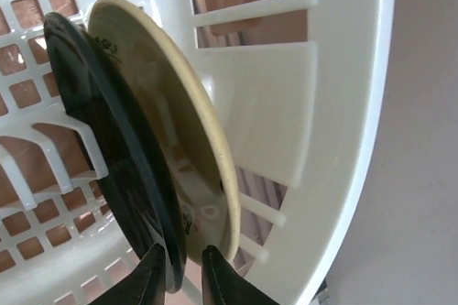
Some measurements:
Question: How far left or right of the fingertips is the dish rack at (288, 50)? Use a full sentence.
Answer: The off-center distance of the dish rack from the gripper centerline is 6 cm to the right.

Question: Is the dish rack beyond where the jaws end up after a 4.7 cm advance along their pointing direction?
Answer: yep

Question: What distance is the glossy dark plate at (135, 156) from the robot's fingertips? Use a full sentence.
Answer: Measured at the fingertips, my distance to the glossy dark plate at (135, 156) is 4 cm.

